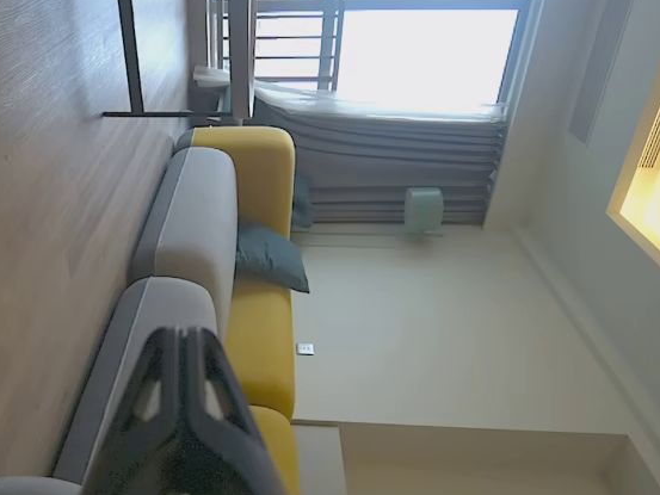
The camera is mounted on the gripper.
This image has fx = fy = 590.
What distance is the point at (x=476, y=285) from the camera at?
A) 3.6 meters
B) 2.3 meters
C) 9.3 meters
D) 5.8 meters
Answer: A)
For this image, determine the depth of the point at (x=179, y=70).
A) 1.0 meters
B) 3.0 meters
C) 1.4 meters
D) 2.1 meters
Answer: B)
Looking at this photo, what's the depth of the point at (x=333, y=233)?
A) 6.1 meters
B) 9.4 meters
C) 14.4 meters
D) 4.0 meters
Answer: D)
